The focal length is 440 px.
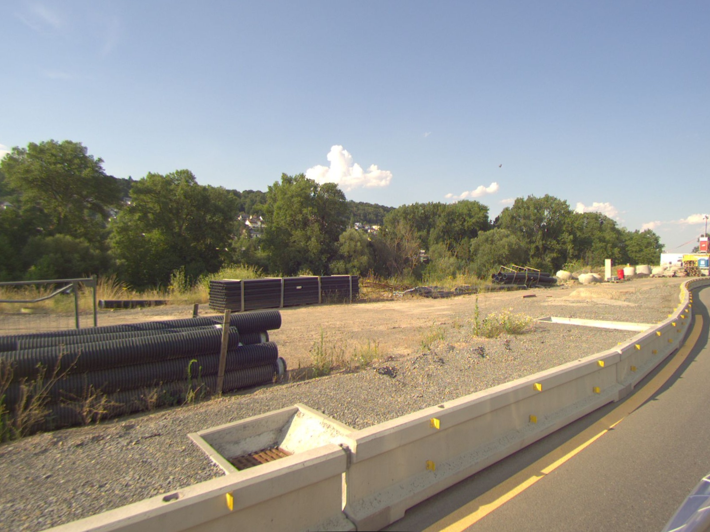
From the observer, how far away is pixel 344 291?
1786 cm

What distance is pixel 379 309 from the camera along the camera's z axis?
593 inches

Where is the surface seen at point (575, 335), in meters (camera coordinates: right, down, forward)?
(4.49, 1.37, 8.90)

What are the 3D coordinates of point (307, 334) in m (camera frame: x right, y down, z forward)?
(-1.08, 1.47, 9.95)

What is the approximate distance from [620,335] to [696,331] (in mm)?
2128

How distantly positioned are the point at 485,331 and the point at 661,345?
324 centimetres

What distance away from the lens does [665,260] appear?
57282 millimetres

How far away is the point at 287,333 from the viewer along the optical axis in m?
10.2

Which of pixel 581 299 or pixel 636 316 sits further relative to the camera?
pixel 581 299

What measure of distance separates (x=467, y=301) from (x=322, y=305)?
254 inches

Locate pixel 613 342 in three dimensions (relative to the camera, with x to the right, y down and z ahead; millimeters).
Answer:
(4636, 1315, 7829)

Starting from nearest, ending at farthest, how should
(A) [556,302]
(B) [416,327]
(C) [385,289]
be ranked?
(B) [416,327]
(A) [556,302]
(C) [385,289]

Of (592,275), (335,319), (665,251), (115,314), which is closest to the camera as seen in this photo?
(335,319)

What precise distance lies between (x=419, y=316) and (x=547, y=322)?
3.80 metres

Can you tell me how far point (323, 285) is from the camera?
1731 centimetres

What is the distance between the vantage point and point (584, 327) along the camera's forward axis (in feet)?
31.8

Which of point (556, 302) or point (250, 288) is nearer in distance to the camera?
point (250, 288)

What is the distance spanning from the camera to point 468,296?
2136 centimetres

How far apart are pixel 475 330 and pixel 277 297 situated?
28.0 feet

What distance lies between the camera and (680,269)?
46133 mm

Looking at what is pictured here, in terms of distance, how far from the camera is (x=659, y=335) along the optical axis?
6.31 meters

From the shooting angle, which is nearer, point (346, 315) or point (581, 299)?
point (346, 315)

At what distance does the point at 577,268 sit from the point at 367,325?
3677 cm
